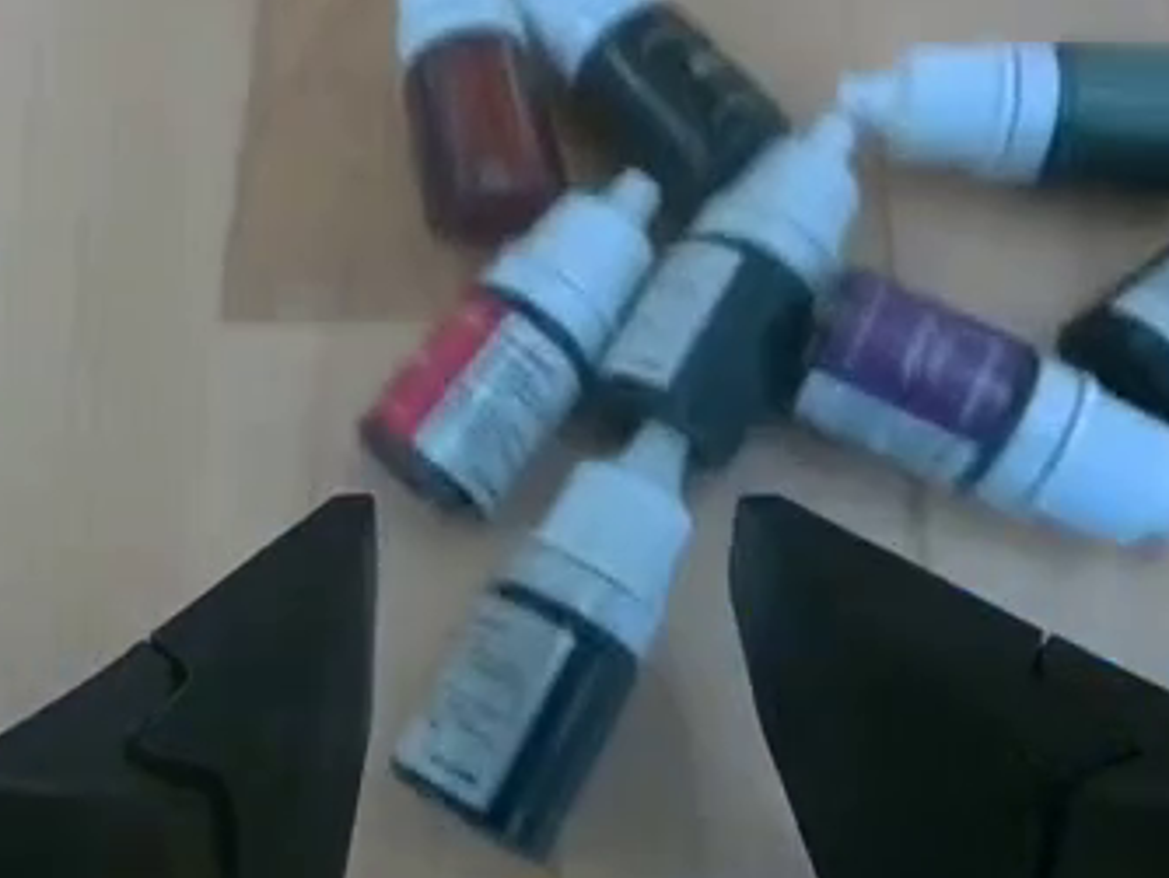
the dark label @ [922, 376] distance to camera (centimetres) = 12.4
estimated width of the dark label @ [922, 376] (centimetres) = 2.3
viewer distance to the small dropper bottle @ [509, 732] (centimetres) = 11.3
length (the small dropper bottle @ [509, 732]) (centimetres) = 4.6
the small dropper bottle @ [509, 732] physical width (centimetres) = 1.7
